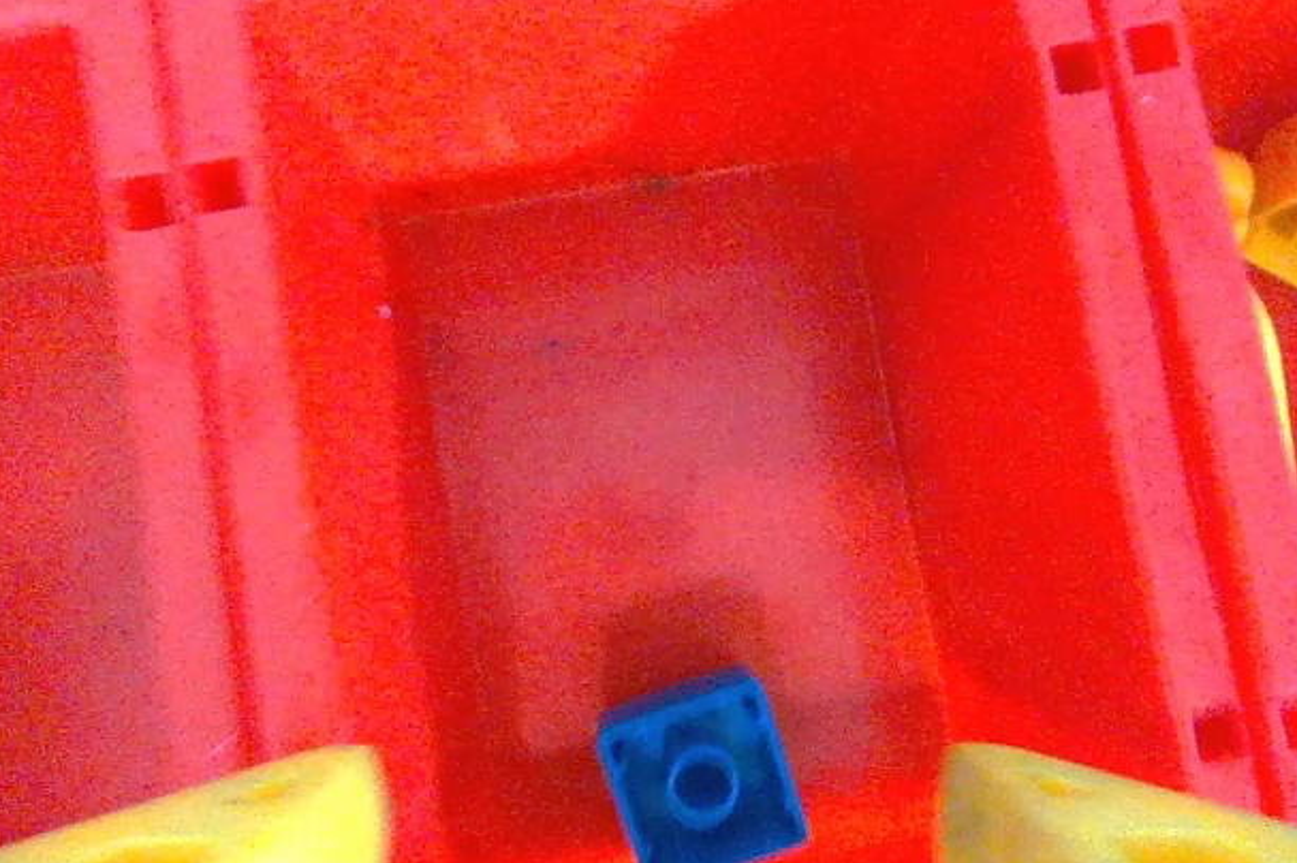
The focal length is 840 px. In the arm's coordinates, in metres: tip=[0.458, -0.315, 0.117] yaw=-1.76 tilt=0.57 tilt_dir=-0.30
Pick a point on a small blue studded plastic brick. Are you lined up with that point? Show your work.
Small blue studded plastic brick: pixel (699, 780)
Where the gripper would land: (631, 700)
Gap right in the picture ~ 0.013 m
Gap up in the picture ~ -0.014 m
Picture right, in the arm's axes = (cos(yaw), sin(yaw)) = (cos(-1.76), sin(-1.76)) = (-0.188, -0.982)
Picture up, in the arm's axes = (-sin(yaw), cos(yaw)) = (0.982, -0.188)
Move = gap right * picture right + gap up * picture up = 0.013 * (-0.188, -0.982) + (-0.014) * (0.982, -0.188) = (-0.016, -0.010) m
New position = tip + move = (0.458, -0.315) + (-0.016, -0.010) = (0.442, -0.325) m
Length of the move = sqrt((-0.016)**2 + (-0.010)**2) = 0.019 m
Lined up (within 0.02 m)? 0.019 < 0.02, so yes
